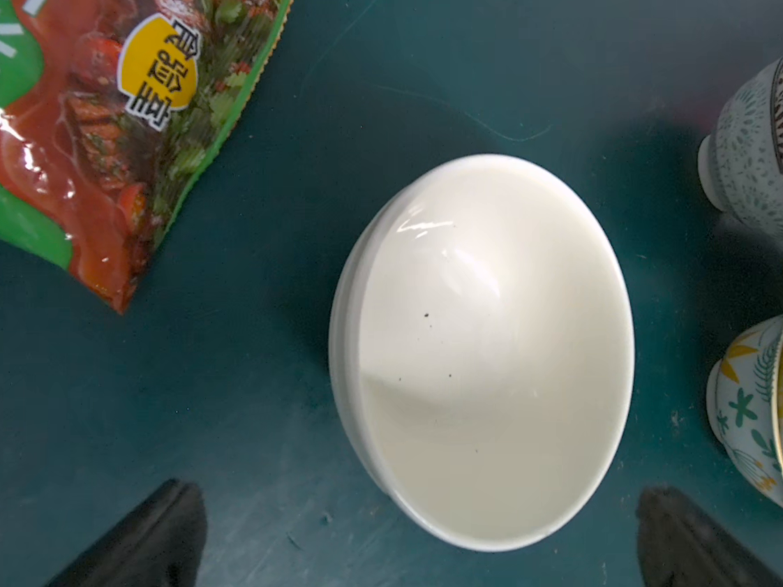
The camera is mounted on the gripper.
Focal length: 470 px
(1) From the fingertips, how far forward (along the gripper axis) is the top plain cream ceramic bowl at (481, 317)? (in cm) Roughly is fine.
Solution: Around 11 centimeters to go.
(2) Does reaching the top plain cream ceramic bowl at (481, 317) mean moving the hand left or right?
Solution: The top plain cream ceramic bowl at (481, 317)? right.
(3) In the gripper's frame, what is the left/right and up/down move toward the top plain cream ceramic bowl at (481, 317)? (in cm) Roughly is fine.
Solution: Go 3 centimeters to the right and 3 centimeters down.
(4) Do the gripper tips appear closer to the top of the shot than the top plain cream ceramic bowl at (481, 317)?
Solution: No.
